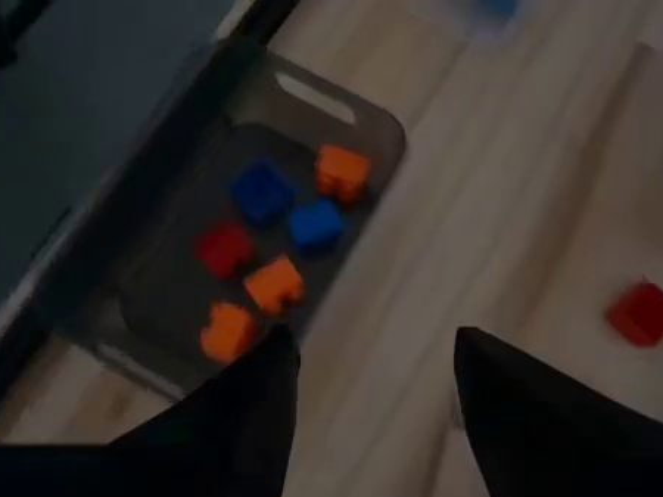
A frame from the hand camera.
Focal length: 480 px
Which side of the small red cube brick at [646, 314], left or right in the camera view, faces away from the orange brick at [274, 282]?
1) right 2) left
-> 1
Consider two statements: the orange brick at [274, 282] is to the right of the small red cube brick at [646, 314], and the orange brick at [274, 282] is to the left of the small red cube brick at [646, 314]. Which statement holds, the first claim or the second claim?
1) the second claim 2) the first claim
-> 1
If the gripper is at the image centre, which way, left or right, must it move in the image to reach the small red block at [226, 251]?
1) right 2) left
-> 2
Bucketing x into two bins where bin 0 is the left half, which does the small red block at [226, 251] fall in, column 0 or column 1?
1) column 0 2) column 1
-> 1
